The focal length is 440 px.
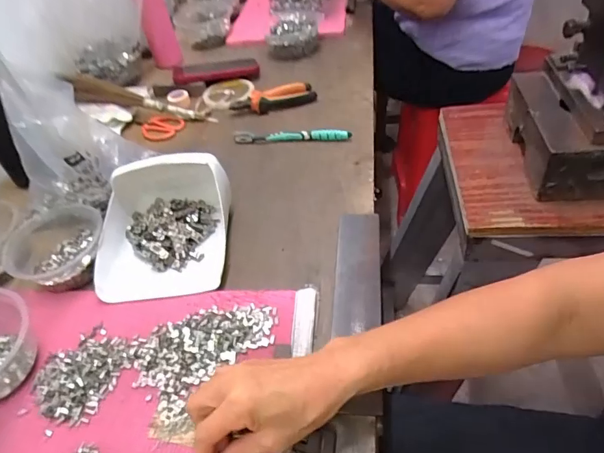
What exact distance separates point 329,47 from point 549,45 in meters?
1.73

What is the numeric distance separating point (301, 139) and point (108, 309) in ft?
1.23

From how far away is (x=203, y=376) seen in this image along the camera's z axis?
1.358ft

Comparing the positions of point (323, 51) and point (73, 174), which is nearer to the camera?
point (73, 174)

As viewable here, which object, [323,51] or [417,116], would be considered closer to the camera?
[323,51]

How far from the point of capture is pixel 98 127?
64.7 centimetres

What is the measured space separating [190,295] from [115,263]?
0.354 ft

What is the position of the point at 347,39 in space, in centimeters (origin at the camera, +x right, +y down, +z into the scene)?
(9.8, -40.5, 95.0)

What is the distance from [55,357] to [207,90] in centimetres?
54.7

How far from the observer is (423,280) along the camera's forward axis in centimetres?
113.0

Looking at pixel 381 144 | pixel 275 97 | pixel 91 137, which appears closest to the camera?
pixel 91 137

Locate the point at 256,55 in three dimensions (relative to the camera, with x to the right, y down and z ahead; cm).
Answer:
(-10.1, -37.7, 96.5)

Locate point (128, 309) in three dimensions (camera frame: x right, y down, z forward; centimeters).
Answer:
(-19.1, 9.1, 48.4)

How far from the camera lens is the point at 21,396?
0.42 m

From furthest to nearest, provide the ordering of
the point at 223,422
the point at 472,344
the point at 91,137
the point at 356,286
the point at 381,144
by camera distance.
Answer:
the point at 381,144 → the point at 91,137 → the point at 356,286 → the point at 472,344 → the point at 223,422

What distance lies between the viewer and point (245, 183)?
603mm

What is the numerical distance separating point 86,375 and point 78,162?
262mm

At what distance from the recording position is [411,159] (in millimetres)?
1383

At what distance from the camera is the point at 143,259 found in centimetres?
53.3

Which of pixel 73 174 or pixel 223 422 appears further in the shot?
pixel 73 174

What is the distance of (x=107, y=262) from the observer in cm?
51.3

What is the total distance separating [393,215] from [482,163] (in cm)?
94.3

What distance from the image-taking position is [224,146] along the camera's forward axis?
687mm
